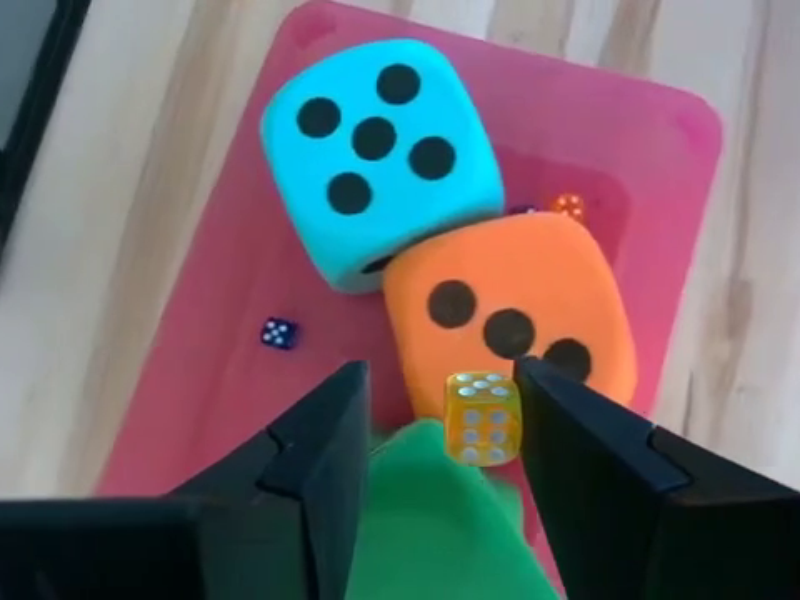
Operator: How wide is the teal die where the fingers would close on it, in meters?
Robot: 0.080
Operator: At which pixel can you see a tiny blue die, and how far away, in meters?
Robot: (274,334), 0.269 m
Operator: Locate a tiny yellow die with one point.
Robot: (484,415)
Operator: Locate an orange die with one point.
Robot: (512,325)
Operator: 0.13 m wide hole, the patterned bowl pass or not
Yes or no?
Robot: Can't see any patterned bowl.
